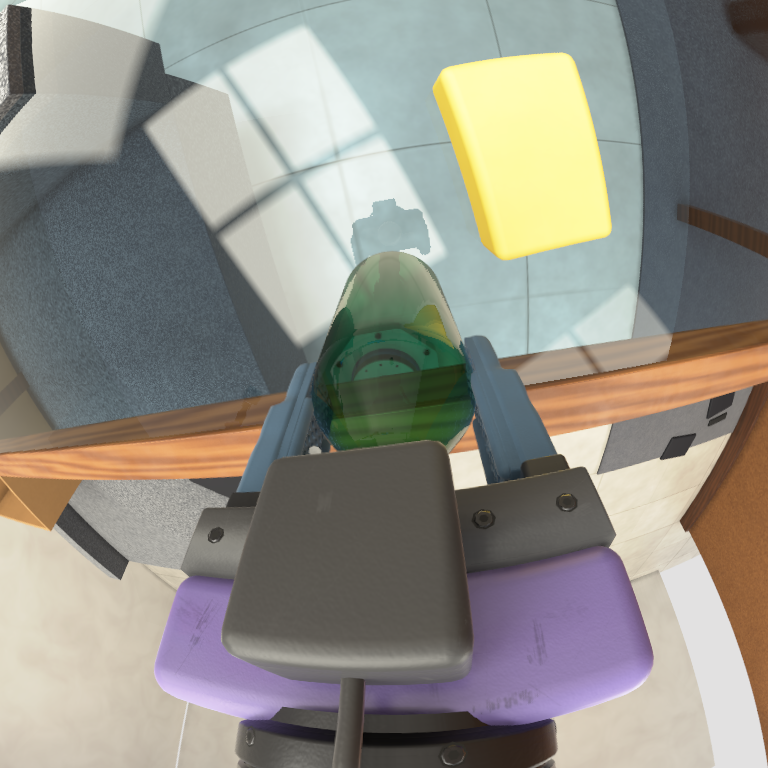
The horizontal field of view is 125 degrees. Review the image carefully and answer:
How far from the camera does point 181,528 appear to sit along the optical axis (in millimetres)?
1091

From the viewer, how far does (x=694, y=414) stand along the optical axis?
51.71 inches

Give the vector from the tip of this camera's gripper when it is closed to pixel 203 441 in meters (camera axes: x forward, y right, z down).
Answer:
(0.202, -0.210, 0.069)

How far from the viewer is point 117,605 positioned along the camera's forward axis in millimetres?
1942

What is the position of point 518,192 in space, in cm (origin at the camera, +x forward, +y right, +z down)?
(17.8, 8.0, -11.4)

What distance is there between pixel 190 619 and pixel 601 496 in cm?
214.1

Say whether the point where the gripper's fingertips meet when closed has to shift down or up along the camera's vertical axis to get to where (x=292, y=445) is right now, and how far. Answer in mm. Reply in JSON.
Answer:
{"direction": "down", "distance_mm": 24}

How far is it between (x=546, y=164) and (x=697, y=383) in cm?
34.2

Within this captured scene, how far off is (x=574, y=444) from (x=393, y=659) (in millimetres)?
1654

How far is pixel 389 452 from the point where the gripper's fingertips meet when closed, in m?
0.10

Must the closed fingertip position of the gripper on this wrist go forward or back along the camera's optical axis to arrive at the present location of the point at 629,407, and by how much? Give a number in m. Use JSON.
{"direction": "forward", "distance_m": 0.168}

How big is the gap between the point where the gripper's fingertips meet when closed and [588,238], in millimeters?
163

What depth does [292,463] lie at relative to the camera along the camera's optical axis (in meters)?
0.06

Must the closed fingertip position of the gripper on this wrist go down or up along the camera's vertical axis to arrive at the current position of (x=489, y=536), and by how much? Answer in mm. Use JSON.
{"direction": "down", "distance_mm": 33}

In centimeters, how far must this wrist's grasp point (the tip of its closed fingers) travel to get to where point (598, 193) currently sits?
17.7

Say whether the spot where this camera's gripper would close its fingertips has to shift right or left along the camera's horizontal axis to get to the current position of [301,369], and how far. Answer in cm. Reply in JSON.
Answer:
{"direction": "left", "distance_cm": 4.1}

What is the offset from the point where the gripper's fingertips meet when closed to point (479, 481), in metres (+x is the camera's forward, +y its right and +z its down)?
(1.389, 0.438, 0.456)

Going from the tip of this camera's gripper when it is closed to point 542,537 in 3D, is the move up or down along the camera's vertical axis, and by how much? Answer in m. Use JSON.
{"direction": "down", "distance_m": 0.033}

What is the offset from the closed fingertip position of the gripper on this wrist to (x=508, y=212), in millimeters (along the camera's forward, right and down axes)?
(27, 70, -99)

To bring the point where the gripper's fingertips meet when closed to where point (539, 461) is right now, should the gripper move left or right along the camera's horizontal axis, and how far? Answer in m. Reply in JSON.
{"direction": "right", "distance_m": 0.035}
